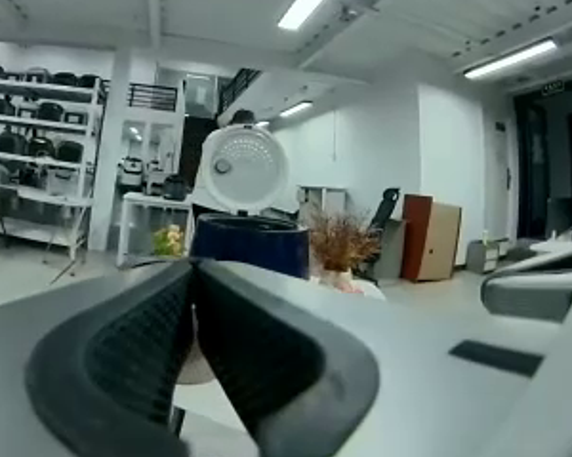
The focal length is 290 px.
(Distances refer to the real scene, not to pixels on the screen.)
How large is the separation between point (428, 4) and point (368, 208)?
271.3cm

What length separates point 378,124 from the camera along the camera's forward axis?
4.10 m

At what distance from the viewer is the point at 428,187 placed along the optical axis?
3.65 meters

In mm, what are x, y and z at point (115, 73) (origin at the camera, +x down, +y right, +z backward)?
(-1783, -1990, -2654)

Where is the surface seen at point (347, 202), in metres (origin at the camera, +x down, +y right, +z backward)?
(-0.377, 0.969, -4.737)

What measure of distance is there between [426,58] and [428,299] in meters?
2.90

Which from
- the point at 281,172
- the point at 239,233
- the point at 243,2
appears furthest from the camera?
the point at 243,2

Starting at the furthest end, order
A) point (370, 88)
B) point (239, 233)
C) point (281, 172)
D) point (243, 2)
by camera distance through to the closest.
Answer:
point (370, 88)
point (243, 2)
point (281, 172)
point (239, 233)

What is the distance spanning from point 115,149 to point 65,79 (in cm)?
104.6

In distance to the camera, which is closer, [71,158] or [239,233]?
[239,233]

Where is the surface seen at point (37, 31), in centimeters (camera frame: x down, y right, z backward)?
(-230.4, -304.2, -208.4)

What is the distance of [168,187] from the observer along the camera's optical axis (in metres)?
2.96

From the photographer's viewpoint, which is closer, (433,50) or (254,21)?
(254,21)

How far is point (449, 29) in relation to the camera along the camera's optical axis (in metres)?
2.81

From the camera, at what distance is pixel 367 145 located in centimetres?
433.3

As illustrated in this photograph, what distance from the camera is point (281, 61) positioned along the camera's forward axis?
11.548 feet

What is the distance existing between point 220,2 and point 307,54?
1.41 metres

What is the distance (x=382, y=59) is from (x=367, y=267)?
107.85 inches

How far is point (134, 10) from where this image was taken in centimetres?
219.2

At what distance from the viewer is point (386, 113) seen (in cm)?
393.5

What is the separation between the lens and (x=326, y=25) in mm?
2803

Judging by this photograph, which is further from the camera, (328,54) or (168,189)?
(328,54)

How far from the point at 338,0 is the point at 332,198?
294.4 cm
